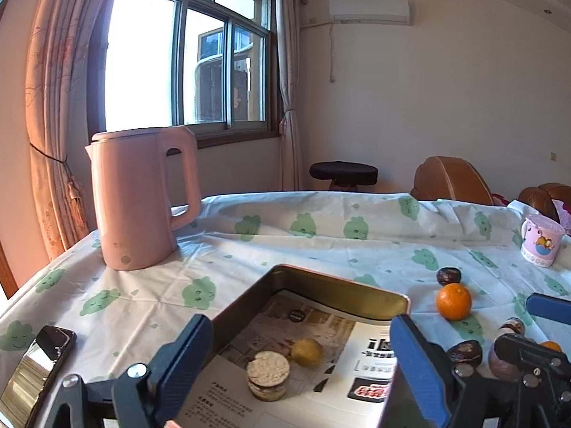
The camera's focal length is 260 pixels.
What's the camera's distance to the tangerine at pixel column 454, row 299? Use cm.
Looks like 25.0 cm.

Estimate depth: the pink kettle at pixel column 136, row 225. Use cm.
It's roughly 33.4 cm from the lens.

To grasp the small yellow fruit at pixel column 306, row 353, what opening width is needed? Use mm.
Maybe 28 mm.

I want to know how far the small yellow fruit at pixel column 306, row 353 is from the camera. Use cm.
Around 21.0 cm.

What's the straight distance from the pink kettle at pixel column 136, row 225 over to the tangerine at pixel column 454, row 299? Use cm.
My estimate is 43.7 cm.

